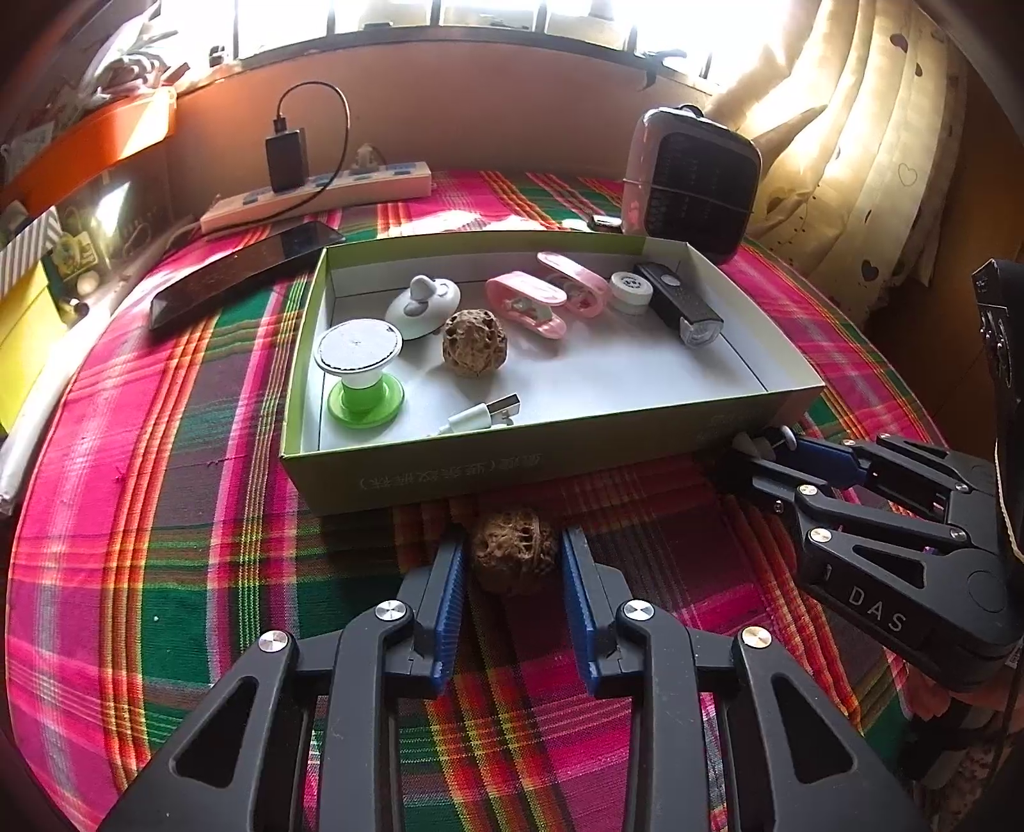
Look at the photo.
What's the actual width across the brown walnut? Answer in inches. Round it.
1

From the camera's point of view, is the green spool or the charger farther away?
charger

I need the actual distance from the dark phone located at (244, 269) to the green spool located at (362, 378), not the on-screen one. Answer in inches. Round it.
7

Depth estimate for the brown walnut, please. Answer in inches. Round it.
4

